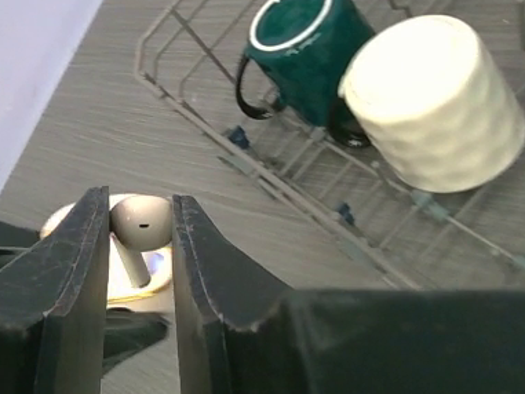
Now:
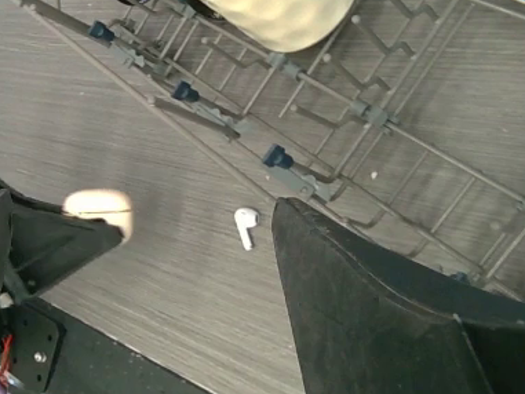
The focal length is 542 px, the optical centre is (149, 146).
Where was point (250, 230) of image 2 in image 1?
hidden
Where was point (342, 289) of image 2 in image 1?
on the gripper
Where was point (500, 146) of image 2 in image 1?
out of view
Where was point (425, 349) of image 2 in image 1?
on the gripper
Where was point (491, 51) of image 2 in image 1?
out of view
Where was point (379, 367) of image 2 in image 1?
on the gripper
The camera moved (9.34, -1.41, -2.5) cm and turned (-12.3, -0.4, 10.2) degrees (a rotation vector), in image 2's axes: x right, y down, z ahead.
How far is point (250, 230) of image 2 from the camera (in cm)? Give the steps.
Same point in image 1: hidden, so can't triangulate
Depth by eye ≈ 42.0 cm
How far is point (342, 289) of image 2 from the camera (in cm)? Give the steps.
Same point in image 1: it moves with the camera, so can't triangulate
Depth by eye ≈ 9.8 cm
